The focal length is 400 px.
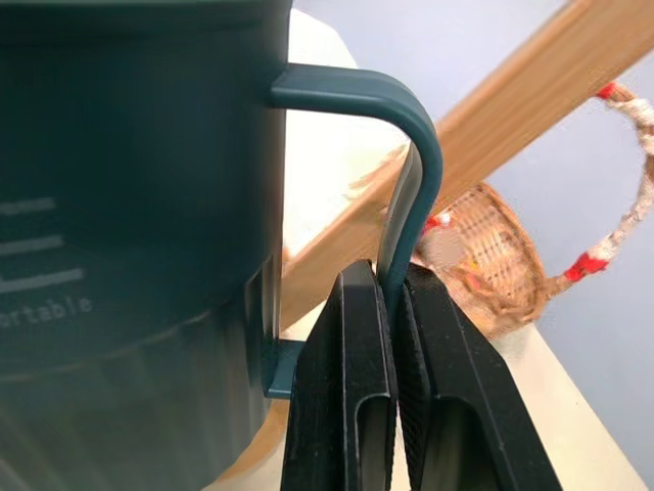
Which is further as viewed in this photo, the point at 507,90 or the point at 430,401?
the point at 507,90

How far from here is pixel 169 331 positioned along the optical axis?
0.072 m

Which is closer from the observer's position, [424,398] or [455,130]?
[424,398]

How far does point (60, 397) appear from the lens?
7.1cm

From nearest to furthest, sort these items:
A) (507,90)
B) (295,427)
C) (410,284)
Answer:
(295,427)
(410,284)
(507,90)

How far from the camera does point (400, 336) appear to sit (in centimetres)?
7.4

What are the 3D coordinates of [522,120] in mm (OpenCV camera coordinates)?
(62, -38, 123)

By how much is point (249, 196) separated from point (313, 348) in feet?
0.094

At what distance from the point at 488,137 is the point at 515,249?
309mm

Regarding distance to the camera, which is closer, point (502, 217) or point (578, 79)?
point (578, 79)

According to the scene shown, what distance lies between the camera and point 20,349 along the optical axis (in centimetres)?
6.4

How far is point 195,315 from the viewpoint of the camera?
2.92 inches

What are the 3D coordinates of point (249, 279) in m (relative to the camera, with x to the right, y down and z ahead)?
(-0.015, 0.007, 0.081)

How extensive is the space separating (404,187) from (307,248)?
7.4 centimetres

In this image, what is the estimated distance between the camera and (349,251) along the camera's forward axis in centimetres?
14.4

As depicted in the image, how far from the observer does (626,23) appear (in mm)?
105

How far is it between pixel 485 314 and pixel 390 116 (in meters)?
0.333

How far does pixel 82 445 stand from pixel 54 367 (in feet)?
0.080

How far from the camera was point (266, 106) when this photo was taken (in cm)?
6.6

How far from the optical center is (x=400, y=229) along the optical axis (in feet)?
0.255

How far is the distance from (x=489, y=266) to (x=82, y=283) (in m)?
0.407

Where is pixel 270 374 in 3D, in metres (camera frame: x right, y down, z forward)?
(-0.014, 0.035, 0.108)

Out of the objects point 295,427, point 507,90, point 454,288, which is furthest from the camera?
point 454,288
